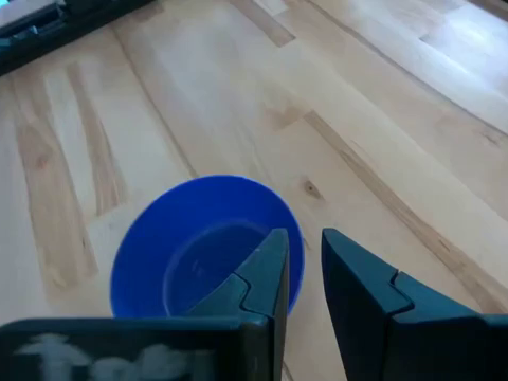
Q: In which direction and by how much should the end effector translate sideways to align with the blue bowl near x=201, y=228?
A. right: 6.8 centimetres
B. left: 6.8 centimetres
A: B
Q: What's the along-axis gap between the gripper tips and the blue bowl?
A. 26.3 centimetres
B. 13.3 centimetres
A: B
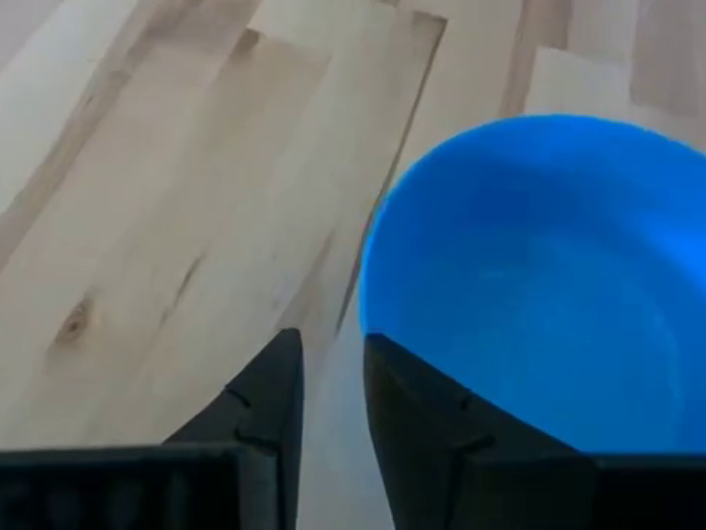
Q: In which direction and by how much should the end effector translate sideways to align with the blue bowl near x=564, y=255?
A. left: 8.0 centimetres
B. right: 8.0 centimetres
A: B
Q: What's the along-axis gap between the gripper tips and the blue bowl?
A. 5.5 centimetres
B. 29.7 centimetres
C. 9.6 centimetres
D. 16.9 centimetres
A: A
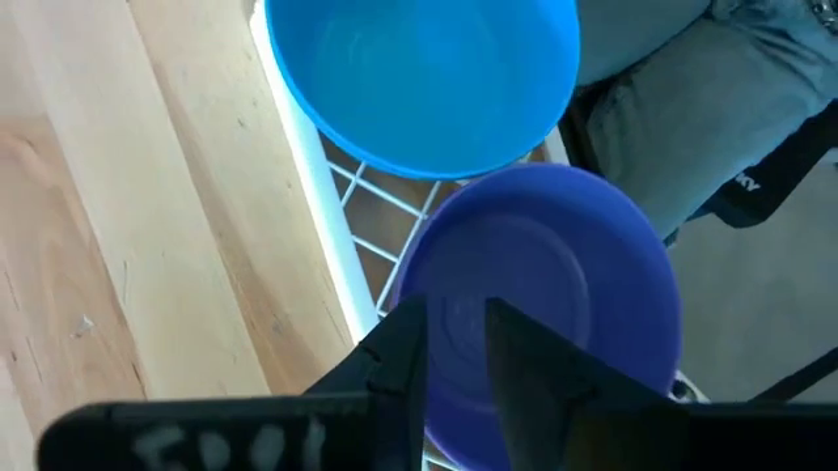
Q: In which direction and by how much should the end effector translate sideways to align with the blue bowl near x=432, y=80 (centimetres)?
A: left: 0.6 centimetres
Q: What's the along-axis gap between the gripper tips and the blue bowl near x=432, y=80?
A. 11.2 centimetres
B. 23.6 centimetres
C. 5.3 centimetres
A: A
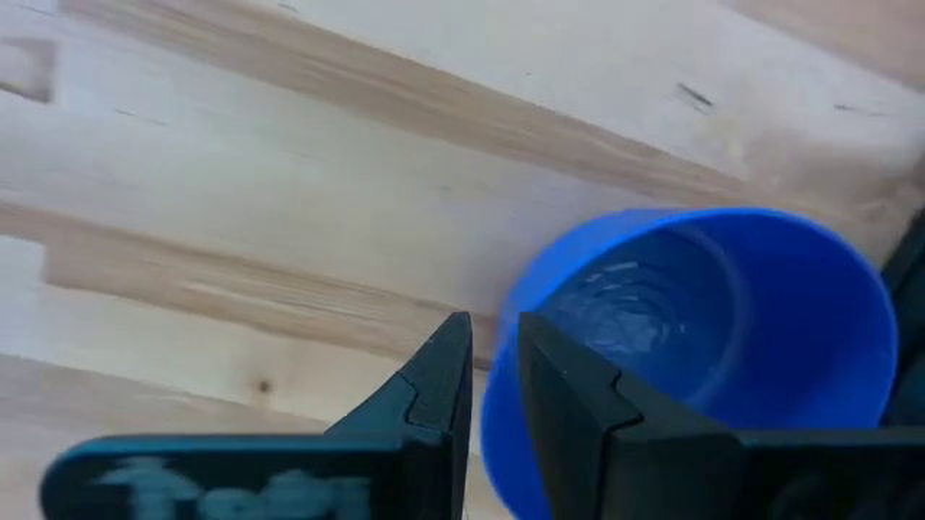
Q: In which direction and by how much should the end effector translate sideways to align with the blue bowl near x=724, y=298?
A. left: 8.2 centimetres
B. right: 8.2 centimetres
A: B
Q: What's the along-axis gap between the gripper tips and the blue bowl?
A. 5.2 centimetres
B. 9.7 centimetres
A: A
